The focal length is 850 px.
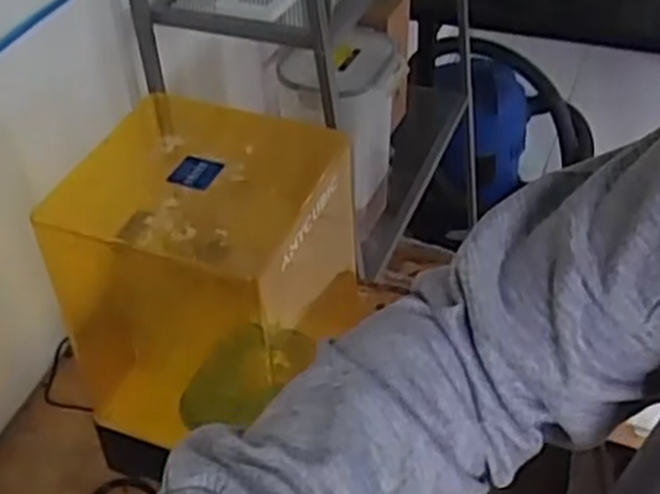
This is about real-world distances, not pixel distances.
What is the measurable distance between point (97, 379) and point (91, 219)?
22.5cm

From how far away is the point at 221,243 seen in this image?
675 mm

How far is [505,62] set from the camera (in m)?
1.95

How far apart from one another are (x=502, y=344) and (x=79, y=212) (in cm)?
43.5

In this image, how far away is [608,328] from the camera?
34.0 cm

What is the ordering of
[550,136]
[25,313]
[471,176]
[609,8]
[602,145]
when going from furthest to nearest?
[602,145], [550,136], [471,176], [609,8], [25,313]

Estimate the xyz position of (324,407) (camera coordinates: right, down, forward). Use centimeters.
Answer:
(-0.2, 6.6, 35.3)

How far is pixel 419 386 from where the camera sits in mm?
369

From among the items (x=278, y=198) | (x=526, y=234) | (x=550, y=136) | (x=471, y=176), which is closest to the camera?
(x=526, y=234)

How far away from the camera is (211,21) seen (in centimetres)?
100.2

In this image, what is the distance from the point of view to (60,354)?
3.475ft

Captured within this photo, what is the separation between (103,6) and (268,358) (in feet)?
1.46

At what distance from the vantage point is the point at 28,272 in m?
1.00

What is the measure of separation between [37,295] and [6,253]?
8.4 centimetres

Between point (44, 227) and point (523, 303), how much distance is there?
0.46 m

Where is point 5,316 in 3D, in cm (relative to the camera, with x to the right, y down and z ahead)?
(-37.9, 8.1, 99.0)

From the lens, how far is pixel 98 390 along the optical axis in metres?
0.87

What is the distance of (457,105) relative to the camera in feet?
5.08

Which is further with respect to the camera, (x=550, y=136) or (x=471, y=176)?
(x=550, y=136)

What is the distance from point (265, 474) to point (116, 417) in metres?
0.62

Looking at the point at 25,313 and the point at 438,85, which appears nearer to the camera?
the point at 25,313

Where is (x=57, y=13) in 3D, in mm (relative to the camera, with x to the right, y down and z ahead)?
(-287, -246, 895)

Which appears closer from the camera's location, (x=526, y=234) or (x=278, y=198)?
(x=526, y=234)
